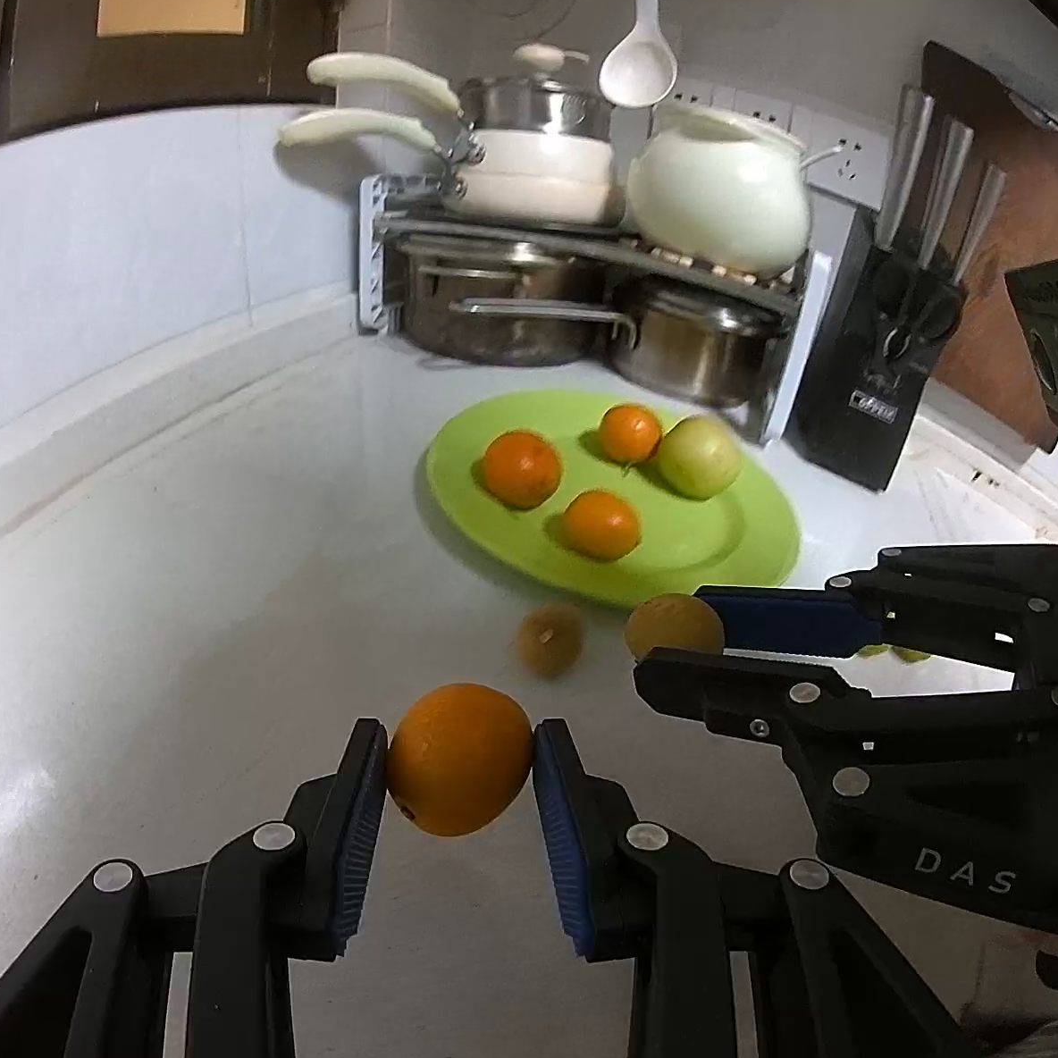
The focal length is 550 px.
If a person carried the orange seen at (457, 759) to the black knife block seen at (869, 365), would they be moving it farther from the camera or closer to the camera? farther
Seen from the camera, does the green plate seen at (735, 538) have to move closer or farther to get over to the orange seen at (457, 759)? closer
On the screen, which way vertically is the orange seen at (457, 759) from the green plate seen at (735, 538)? Up or down? down
